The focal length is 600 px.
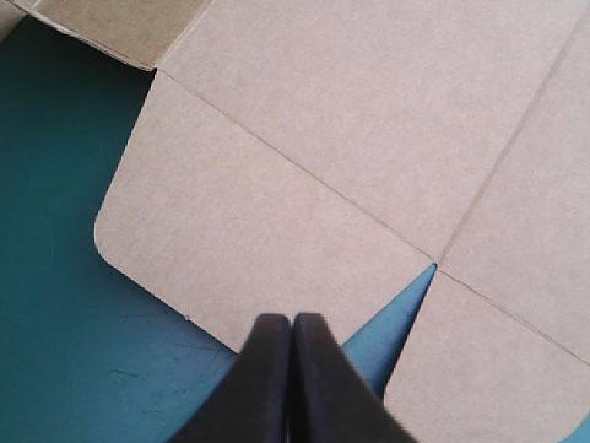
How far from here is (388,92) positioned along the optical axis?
35.2 centimetres

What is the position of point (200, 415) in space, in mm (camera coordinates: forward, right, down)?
(83, -13, 26)

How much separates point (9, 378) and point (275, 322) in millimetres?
237

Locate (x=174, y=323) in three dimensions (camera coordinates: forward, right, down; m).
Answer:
(0.312, -0.062, 0.052)

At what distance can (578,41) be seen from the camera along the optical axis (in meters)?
0.370

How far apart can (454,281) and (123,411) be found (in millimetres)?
180

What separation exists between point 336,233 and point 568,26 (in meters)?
0.198

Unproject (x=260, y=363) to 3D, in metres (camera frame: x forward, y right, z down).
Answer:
(0.097, -0.005, 0.023)

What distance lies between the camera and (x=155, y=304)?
314 millimetres

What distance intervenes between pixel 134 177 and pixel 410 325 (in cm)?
16.3

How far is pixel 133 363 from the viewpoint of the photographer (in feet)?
1.001

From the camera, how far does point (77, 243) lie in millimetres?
320

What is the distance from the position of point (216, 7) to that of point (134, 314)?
7.27 inches

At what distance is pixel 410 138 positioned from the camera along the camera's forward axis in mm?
345

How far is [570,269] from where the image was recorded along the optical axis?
33.1cm

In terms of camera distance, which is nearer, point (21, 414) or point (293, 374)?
point (293, 374)

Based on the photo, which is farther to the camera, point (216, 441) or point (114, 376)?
point (114, 376)

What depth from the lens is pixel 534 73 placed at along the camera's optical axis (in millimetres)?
362

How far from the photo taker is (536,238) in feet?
1.097

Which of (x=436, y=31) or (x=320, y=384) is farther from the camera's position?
(x=436, y=31)

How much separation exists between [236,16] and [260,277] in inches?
6.26
